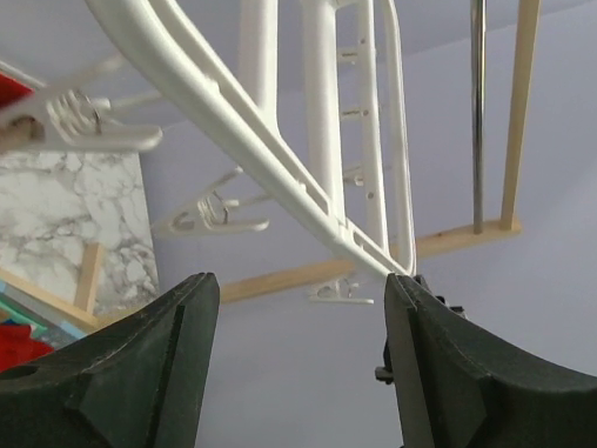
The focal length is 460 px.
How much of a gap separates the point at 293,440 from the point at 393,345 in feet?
2.616

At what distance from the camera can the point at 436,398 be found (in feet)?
0.272

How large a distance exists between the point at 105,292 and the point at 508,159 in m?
0.617

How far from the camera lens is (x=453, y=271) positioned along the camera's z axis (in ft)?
2.573

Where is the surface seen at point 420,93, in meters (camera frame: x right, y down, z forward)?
(0.226, -0.242, 0.844)

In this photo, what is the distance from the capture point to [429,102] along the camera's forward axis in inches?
32.94

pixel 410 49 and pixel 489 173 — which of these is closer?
pixel 489 173

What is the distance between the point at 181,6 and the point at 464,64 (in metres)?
0.506

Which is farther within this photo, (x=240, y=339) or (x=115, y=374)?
(x=240, y=339)

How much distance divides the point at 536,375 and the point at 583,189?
81.6cm

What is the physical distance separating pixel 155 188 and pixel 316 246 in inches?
14.37

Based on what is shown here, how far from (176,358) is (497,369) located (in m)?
0.069

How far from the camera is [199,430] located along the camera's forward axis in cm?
88.8

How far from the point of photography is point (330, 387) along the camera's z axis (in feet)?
2.737

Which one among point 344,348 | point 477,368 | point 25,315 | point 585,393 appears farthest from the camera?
point 344,348

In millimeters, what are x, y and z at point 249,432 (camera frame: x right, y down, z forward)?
(-91, 390, 863)

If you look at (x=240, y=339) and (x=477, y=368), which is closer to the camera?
(x=477, y=368)

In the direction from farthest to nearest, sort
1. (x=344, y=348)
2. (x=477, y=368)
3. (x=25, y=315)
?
1. (x=344, y=348)
2. (x=25, y=315)
3. (x=477, y=368)

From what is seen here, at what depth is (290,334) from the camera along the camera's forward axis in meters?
0.866

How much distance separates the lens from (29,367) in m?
0.076

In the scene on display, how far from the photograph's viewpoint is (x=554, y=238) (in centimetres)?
74.7

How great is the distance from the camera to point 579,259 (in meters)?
0.732

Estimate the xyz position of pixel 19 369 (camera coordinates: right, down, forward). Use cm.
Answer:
(-4.3, 2.3, 7.3)
